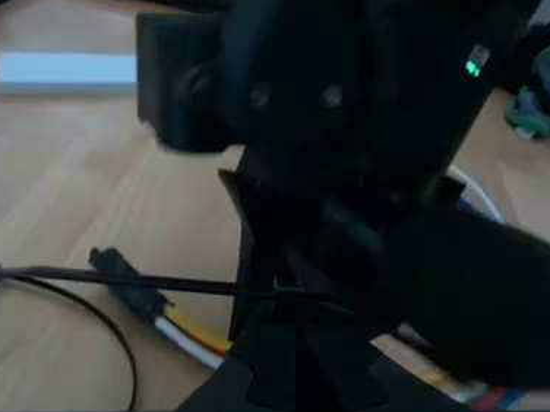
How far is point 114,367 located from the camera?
0.190 meters

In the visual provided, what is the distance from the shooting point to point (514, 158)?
404 mm

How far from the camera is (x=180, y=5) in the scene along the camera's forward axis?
0.528 m

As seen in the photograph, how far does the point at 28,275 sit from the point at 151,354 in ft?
0.232

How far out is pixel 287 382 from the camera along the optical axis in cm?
6.4

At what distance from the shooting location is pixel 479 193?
0.349m

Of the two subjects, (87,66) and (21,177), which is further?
(87,66)

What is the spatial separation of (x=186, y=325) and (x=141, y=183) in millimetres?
111

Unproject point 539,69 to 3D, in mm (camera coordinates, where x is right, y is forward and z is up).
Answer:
(254, 475, 132)

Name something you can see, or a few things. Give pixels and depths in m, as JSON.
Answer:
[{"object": "thin black ziptie", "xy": [44, 273], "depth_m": 0.212}]

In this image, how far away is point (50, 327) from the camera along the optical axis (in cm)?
19.8

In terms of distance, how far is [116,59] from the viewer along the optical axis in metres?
0.382

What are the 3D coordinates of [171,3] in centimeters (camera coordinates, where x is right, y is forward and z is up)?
(-11.4, 52.7, 22.3)

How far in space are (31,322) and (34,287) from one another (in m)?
0.020

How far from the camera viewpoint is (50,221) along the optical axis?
0.246 meters

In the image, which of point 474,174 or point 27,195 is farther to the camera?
point 474,174

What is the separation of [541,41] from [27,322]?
20.50 inches

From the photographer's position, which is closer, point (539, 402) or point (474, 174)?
point (539, 402)
